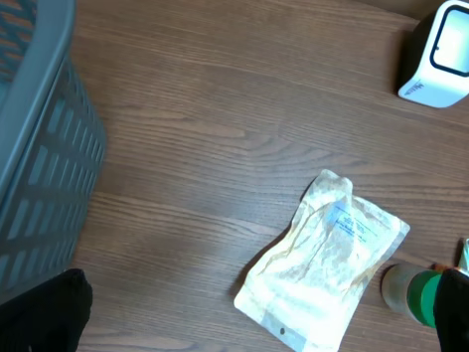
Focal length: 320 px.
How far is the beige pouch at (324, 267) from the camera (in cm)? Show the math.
Actual span ≈ 12.3 cm
Edges: (283, 238), (362, 294)
Apparent span = √((362 − 283)² + (294 − 238)²) = 97 px
Distance = focal length × actual span / apparent span = 320 × 12.3 / 97 = 40.6 cm
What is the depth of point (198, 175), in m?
0.438
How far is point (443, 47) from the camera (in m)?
0.438
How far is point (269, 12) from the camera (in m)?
0.488
